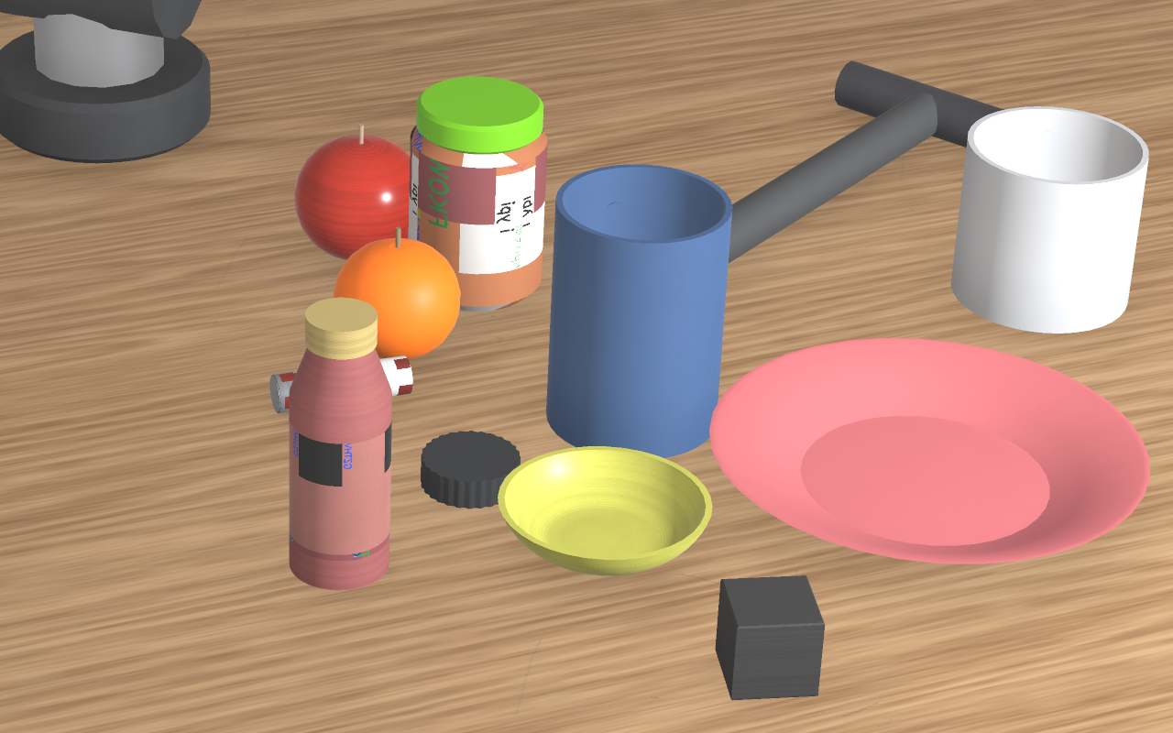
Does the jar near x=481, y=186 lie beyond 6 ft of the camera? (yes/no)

no

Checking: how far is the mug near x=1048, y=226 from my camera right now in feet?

5.2 ft

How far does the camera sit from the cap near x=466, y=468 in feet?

4.7 ft

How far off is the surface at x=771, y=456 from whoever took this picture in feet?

4.8 ft

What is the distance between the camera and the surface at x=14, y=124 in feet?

5.6 ft

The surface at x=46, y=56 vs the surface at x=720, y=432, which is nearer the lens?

the surface at x=720, y=432

